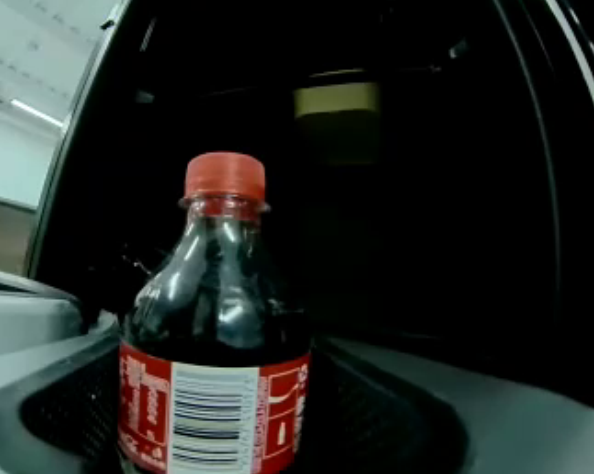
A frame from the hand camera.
How far away does the surface at <131, 388> sit from the point where this was shot? No need to be exact. Answer in a sentence.
The estimated depth of the surface at <131, 388> from the camera is 0.06 m.

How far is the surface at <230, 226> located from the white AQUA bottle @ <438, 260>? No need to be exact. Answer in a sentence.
I can't tell, because I don't see any white AQUA bottle.

i need the depth for the surface at <168, 272>
No need to be exact. Answer in a sentence.
The distance from the camera to the surface at <168, 272> is 0.08 m.

From where this photo was taken, how far away is the bottle? No need to be exact. Answer in a sentence.
In this image, the depth of the bottle is roughly 0.06 m.

